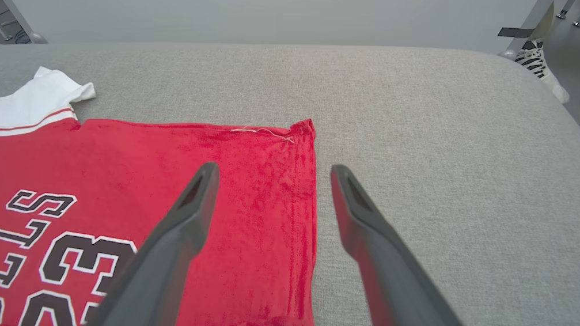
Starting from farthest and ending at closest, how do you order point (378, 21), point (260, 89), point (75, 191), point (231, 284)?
point (378, 21), point (260, 89), point (75, 191), point (231, 284)

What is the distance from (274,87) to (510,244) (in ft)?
0.90

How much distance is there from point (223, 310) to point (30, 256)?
17.4 cm

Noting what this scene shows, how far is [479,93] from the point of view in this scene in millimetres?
359

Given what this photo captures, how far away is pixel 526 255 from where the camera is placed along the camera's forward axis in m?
0.24

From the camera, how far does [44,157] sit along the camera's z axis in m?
0.27

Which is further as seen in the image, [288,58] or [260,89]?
[288,58]

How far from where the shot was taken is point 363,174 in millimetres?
276

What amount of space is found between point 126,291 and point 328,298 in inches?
7.37

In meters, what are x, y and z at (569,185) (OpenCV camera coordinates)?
(0.268, 0.022, 0.287)

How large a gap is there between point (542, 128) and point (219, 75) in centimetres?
38.5

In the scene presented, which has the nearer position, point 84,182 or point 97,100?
point 84,182

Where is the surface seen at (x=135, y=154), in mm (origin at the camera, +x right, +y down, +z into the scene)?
(-156, -8, 271)

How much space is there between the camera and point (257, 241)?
234mm

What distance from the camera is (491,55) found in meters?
0.44

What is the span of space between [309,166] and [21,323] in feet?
0.86

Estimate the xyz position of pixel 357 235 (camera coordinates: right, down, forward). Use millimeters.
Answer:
(19, 21, 85)

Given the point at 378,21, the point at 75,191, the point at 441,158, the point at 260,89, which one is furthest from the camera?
the point at 378,21

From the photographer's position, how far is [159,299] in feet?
0.20

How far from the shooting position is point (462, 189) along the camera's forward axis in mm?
273

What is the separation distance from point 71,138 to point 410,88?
39.7cm

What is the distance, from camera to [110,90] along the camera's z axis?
33.7 cm

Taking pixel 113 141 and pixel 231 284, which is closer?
pixel 231 284
